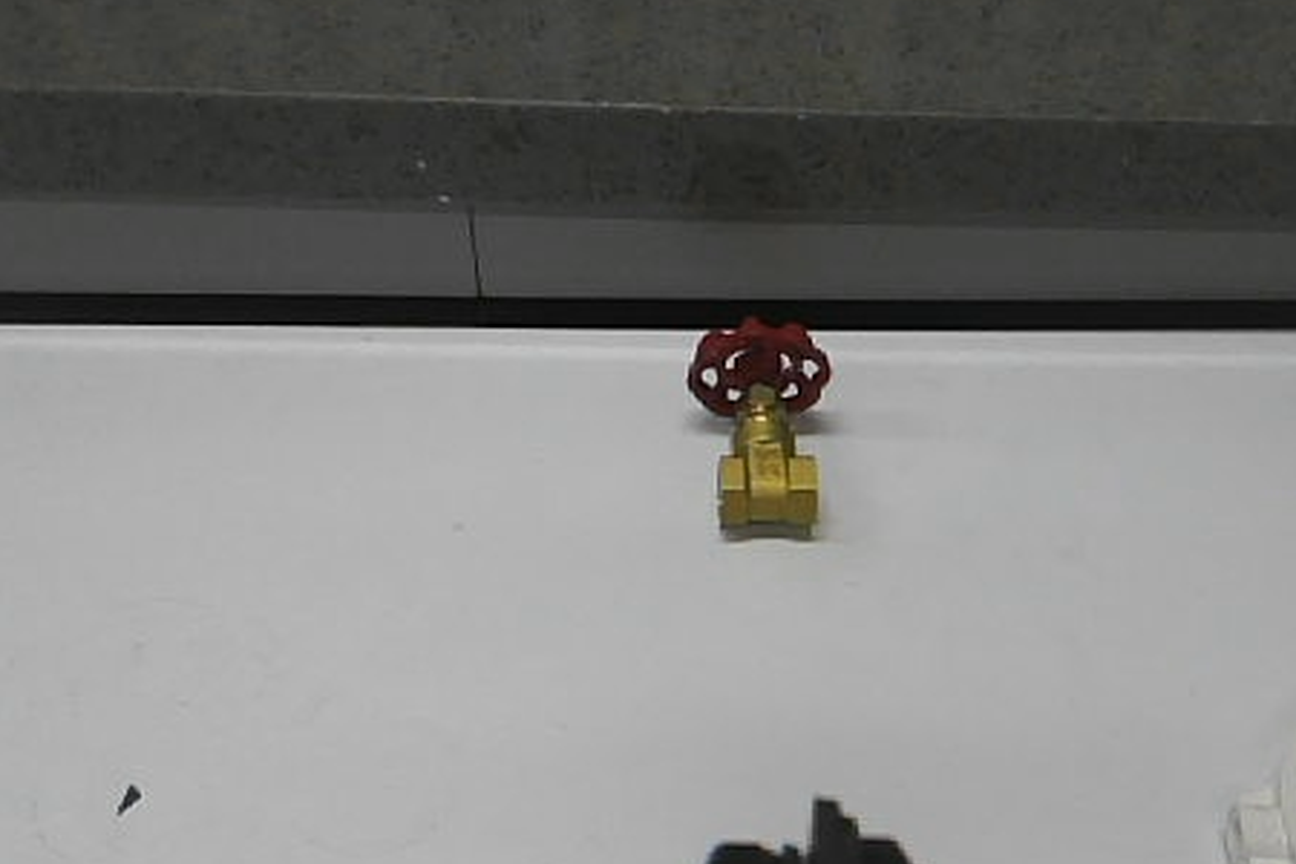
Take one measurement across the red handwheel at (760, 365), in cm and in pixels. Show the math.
Actual size ≈ 5.2 cm
Edges: (688, 369), (827, 363)
Apparent size = √((827 - 688)² + (369 - 363)²) = 139 px
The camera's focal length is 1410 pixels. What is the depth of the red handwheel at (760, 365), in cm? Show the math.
Distance from the camera = focal length × actual size / apparent size = 1410 × 5.2 / 139 = 52.7 cm
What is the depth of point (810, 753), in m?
0.429
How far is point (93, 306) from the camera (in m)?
0.564
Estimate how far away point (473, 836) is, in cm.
40.2
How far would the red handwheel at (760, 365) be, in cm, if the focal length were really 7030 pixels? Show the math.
Distance from the camera = focal length × actual size / apparent size = 7030 × 5.2 / 139 = 263.0 cm
